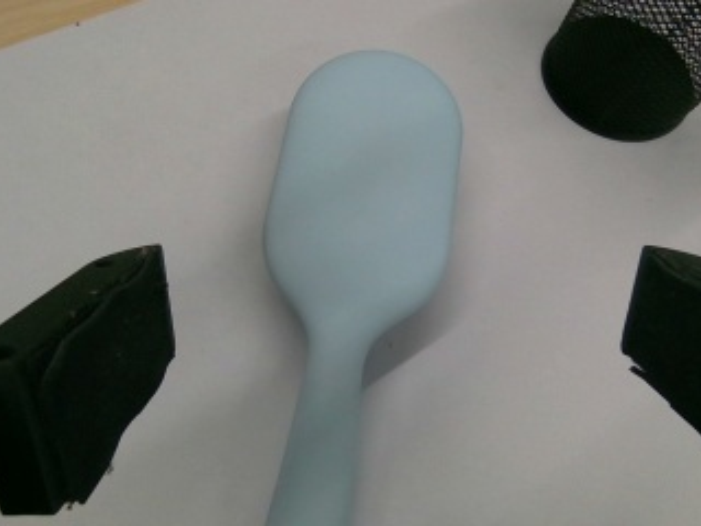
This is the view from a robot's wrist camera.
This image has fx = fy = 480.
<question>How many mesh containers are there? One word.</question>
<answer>One</answer>
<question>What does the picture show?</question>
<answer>A pale blue, paddle-shaped object with a handle lies on a white surface between two dark gripper fingers, with a black mesh container nearby.</answer>
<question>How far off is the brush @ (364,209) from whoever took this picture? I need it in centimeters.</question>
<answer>around 17.8 cm</answer>
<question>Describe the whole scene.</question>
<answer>A smooth, pale blue object with a broad rounded head and a narrower handle lies on a white surface. A black mesh container is partly visible at the top right, and a bit of light wood-coloured surface shows at the top left. Dark gripper fingers reach in from the left and right edges.</answer>
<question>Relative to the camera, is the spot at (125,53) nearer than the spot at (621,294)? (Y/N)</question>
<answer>N</answer>
